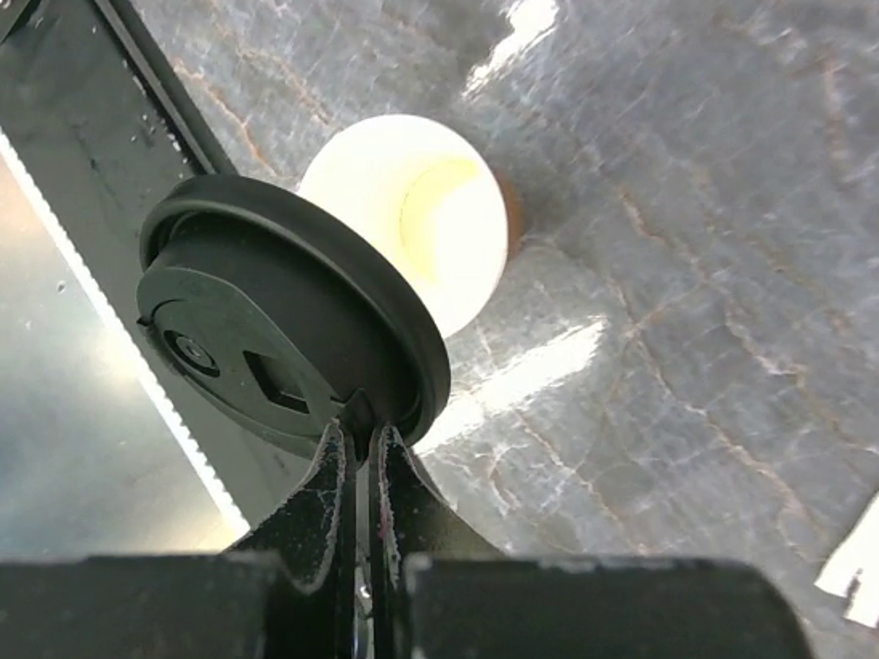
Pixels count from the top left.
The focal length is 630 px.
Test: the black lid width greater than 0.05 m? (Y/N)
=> Y
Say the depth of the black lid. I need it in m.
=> The camera is separated from the black lid by 0.130 m.
